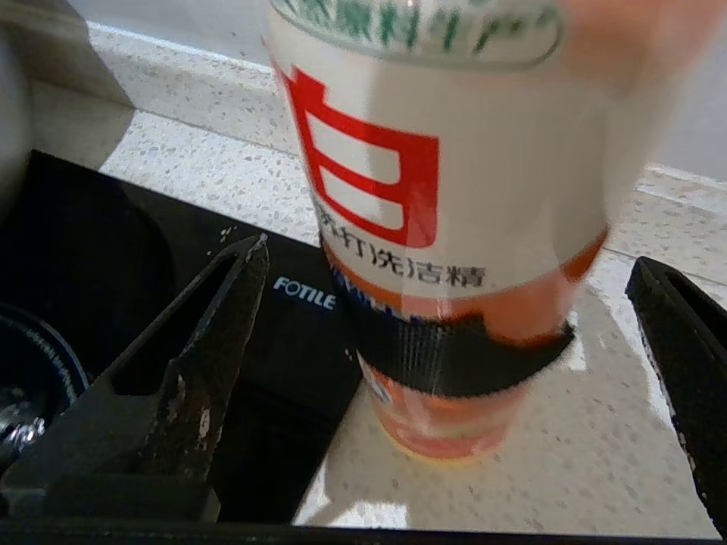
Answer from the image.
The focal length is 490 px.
**Question:** What's the range from the camera to pixel 139,141 in centimeters?
**Answer:** 30.8 cm

**Question:** what is distance of pixel 145,78 to the camera
Answer in centimeters.
**Answer:** 30.0 cm

**Question:** How far from the camera would you say pixel 666,438 is in centimeters?
**Answer:** 17.6 cm

**Question:** I'm trying to figure out if pixel 64,27 or pixel 713,82 is closer to the camera. Which?
**Answer:** pixel 713,82

